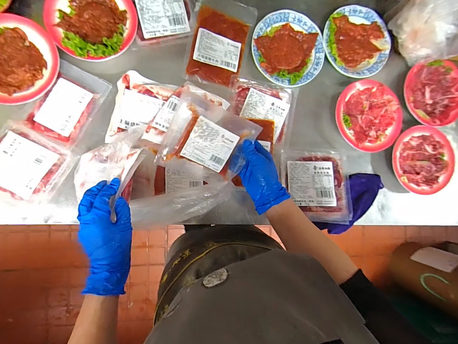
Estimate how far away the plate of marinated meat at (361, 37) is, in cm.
53.1
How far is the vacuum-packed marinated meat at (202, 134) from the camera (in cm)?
40.5
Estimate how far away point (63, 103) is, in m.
0.44
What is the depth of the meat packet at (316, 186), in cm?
49.5
